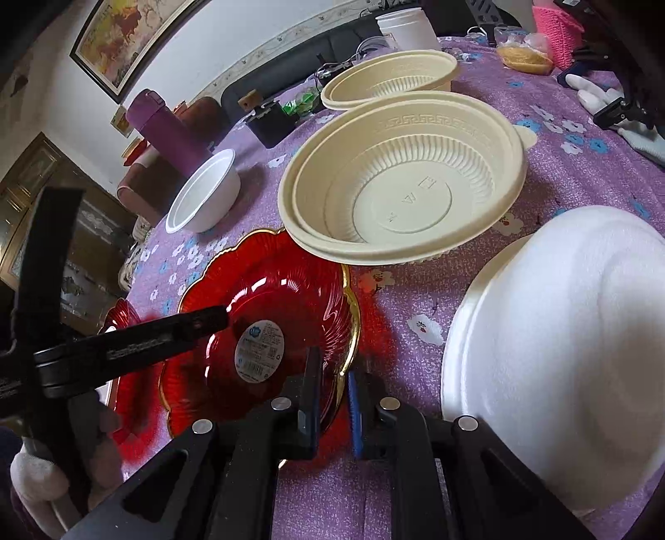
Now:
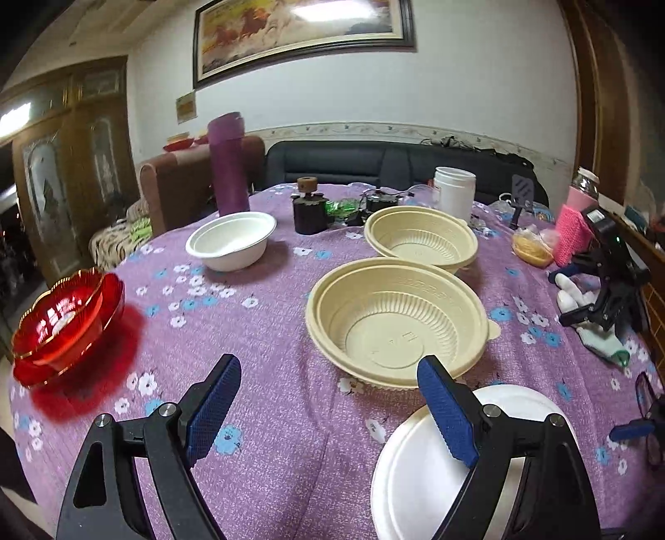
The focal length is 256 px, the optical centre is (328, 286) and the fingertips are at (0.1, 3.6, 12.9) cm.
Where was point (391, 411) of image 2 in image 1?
[439, 293]
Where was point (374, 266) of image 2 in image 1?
[343, 126]
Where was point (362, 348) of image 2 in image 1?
[376, 222]
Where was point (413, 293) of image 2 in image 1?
[408, 133]
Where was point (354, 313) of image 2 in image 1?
[348, 189]
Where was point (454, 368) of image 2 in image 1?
[498, 200]
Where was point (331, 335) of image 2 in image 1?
[329, 228]
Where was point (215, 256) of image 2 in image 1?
[190, 218]
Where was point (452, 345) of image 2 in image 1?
[484, 174]
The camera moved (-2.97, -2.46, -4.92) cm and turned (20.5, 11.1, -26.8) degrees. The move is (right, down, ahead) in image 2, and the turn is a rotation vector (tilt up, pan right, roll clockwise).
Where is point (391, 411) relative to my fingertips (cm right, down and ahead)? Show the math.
In image 1: (439, 293)
Lens distortion: too large to triangulate
Depth by eye: about 16.6 cm
Right of the camera: about 4.6 cm
Down from the camera: about 9.0 cm
From the fingertips = (right, down, depth) - fingertips = (4.6, 9.0, 16.6) - (0.1, 3.6, 12.9) = (4.5, 5.4, 3.7) cm
Between the fingers? no
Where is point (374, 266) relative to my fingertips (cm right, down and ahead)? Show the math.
In image 1: (343, 126)
Lens distortion: too large to triangulate
Depth by eye: about 24.3 cm
Right of the camera = (x - centre x) * depth / focal length = (374 - 328) * 24.3 / 256 = 4.4 cm
Down from the camera = (y - centre y) * depth / focal length = (266 - 286) * 24.3 / 256 = -1.9 cm
From the fingertips = (right, down, depth) - fingertips = (4.4, -1.9, 24.3) - (0.1, 3.6, 12.9) = (4.3, -5.5, 11.4) cm
Between the fingers? no
